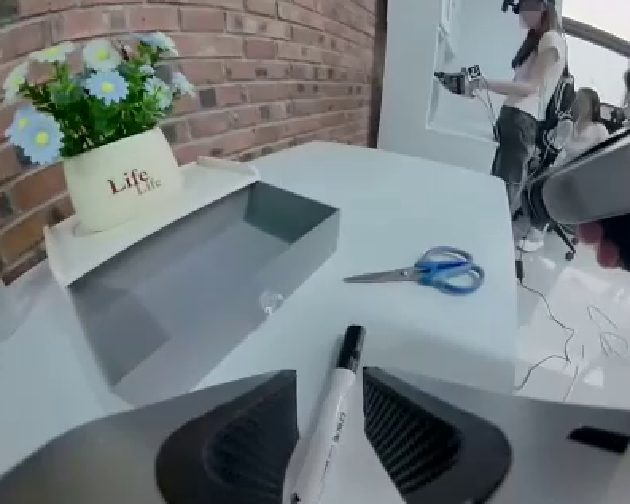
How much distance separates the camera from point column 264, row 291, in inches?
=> Approximately 7 inches.
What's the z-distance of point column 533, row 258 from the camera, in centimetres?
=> Roughly 140 centimetres.
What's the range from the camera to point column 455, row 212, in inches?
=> The camera is 14 inches from point column 455, row 212.
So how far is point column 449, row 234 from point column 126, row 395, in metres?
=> ~0.37 metres
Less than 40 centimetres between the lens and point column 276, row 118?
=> no
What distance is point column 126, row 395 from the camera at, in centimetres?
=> That's 11 centimetres.
